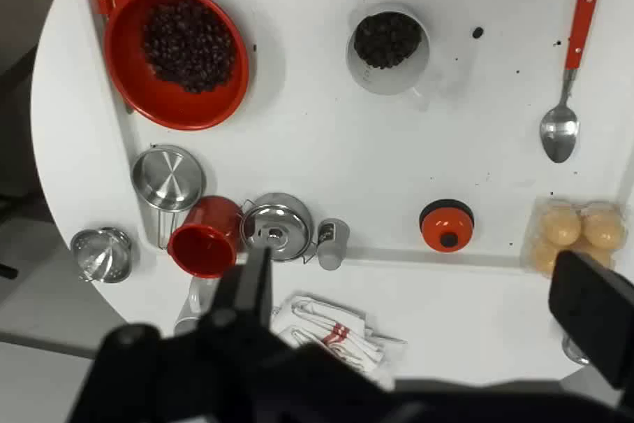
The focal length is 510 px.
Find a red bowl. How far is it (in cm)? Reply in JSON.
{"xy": [183, 110], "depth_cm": 66.0}
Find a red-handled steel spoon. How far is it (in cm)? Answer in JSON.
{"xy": [559, 126], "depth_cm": 59.4}
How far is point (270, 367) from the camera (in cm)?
9.3
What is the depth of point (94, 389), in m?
0.093
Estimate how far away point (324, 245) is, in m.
0.706
